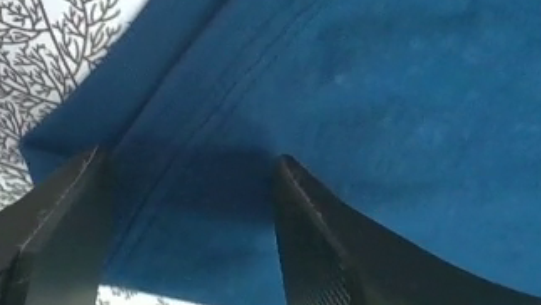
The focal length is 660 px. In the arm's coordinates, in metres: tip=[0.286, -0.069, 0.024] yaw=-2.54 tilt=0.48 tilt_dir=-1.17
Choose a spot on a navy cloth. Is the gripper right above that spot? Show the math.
Navy cloth: pixel (496, 52)
Spot straight below the gripper: (183, 155)
Error right in the picture: about 0.069 m
Error up in the picture: about 0.026 m
Picture right, in the arm's axes = (cos(yaw), sin(yaw)) = (cos(-2.54), sin(-2.54)) = (-0.824, -0.566)
Picture up, in the arm's axes = (-sin(yaw), cos(yaw)) = (0.566, -0.824)
Move = error right * picture right + error up * picture up = 0.069 * (-0.824, -0.566) + 0.026 * (0.566, -0.824) = (-0.042, -0.060) m
Goal = tip + move = (0.286, -0.069) + (-0.042, -0.060) = (0.244, -0.129) m
Distance to move = sqrt((-0.042)^2 + (-0.060)^2) = 0.073 m
Lined up (within 0.02 m)? 0.073 >= 0.02, so no
